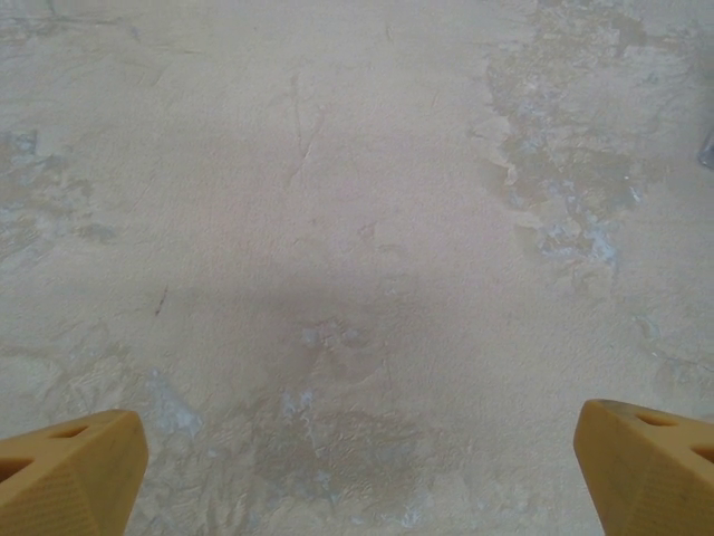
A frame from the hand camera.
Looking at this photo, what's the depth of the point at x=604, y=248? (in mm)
227 millimetres
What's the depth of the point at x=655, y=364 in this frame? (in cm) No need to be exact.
20 centimetres
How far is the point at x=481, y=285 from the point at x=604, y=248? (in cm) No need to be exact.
7 centimetres
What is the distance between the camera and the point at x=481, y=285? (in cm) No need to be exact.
22 centimetres
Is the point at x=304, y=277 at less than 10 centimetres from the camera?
no
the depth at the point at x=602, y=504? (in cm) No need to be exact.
9 centimetres
